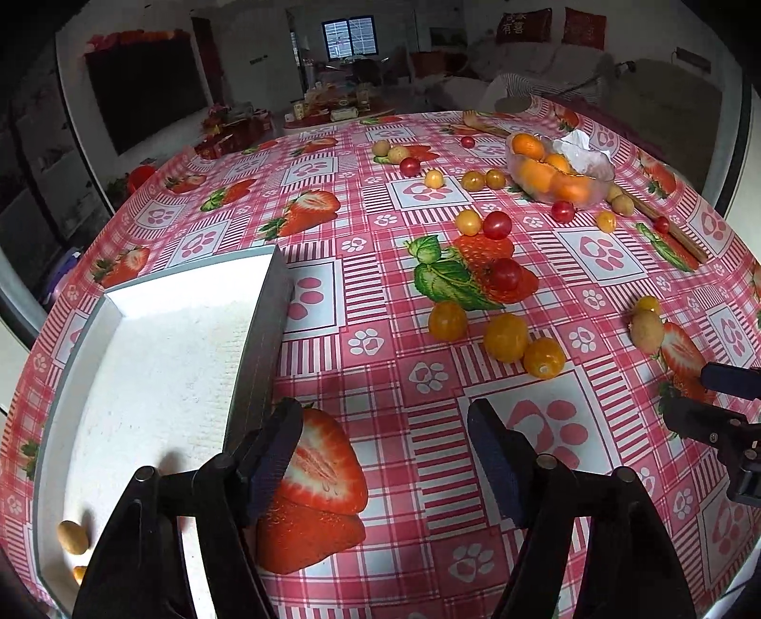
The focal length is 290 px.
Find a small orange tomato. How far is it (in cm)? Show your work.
Location: (447, 321)
Edges: (447, 301), (447, 341)
Span in pixels = 341 − 301 = 40 px
Actual span ≈ 2.1 cm
Distance = focal length × actual span / span in pixels = 290 × 2.1 / 40 = 15.2 cm
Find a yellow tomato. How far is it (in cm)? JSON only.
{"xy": [505, 340], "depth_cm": 13.6}
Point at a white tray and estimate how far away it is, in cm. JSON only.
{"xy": [167, 377], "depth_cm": 15.8}
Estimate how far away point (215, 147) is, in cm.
216.5
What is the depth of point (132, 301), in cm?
19.8
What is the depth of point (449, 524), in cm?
10.2
